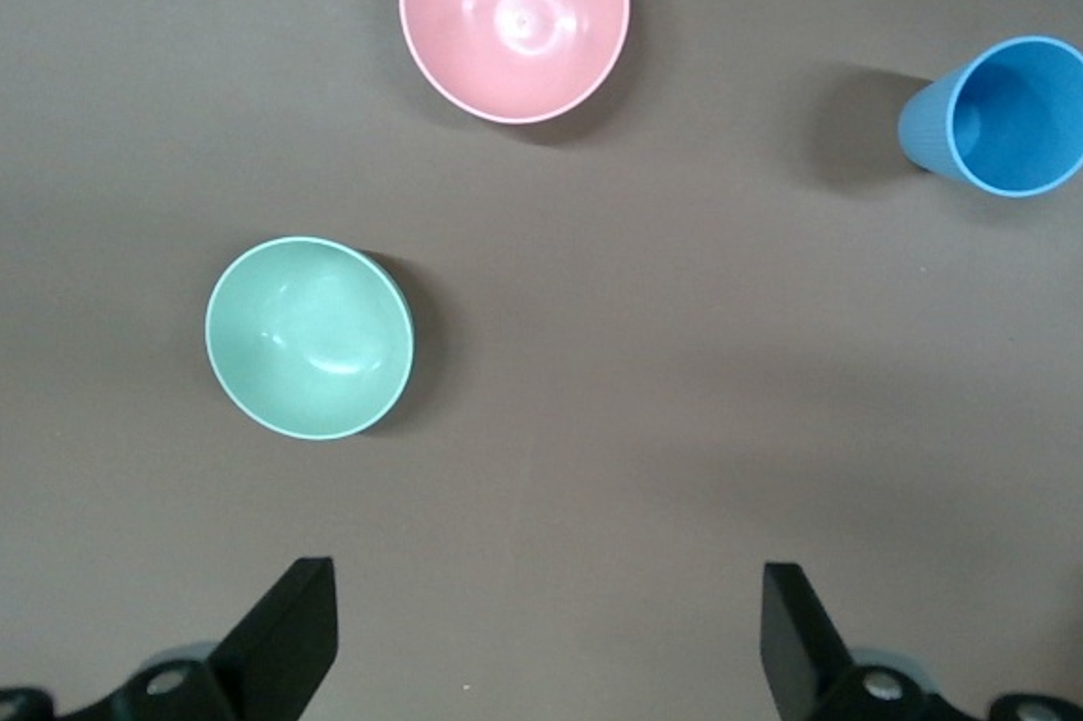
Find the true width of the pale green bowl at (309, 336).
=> Somewhere near 13.3 cm.
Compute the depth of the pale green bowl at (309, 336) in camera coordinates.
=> About 52.1 cm from the camera.
